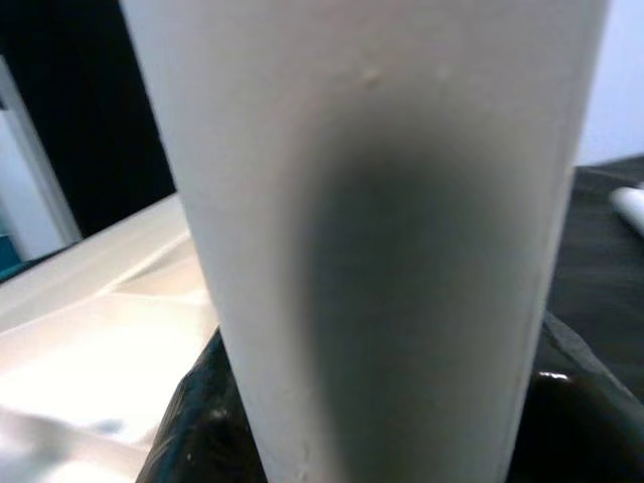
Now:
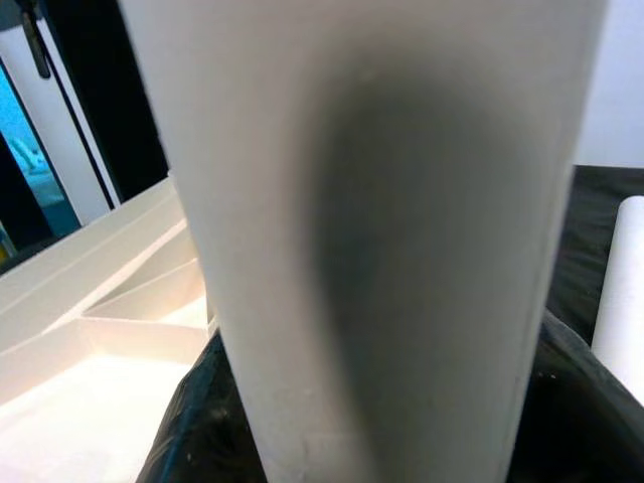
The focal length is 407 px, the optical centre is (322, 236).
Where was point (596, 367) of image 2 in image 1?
on the gripper
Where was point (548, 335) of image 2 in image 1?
on the gripper
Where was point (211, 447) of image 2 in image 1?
on the gripper
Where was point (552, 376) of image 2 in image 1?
on the gripper
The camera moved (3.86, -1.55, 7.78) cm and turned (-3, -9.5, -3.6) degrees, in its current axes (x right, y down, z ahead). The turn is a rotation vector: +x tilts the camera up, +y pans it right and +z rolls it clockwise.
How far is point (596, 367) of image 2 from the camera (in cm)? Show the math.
Match in image 1: it moves with the camera, so can't triangulate
Estimated depth ≈ 6.3 cm
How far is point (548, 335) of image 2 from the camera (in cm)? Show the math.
Match in image 1: it moves with the camera, so can't triangulate
Estimated depth ≈ 6.7 cm
